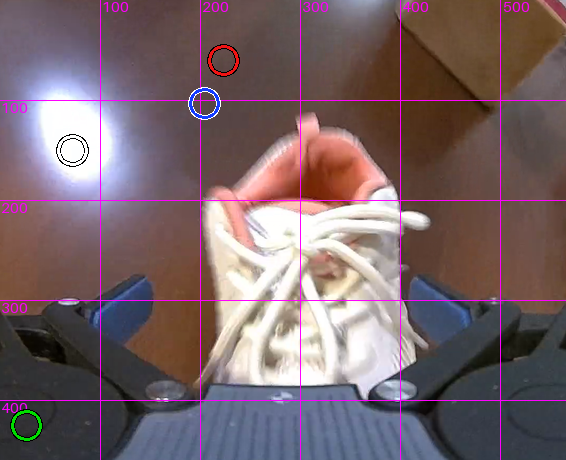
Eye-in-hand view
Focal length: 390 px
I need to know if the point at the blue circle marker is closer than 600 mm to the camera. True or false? true
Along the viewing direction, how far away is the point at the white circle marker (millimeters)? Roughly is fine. around 218 mm
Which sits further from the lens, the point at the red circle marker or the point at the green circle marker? the point at the red circle marker
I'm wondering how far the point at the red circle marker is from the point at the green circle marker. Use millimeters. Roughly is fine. around 304 mm
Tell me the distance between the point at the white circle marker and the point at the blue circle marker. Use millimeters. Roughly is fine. around 102 mm
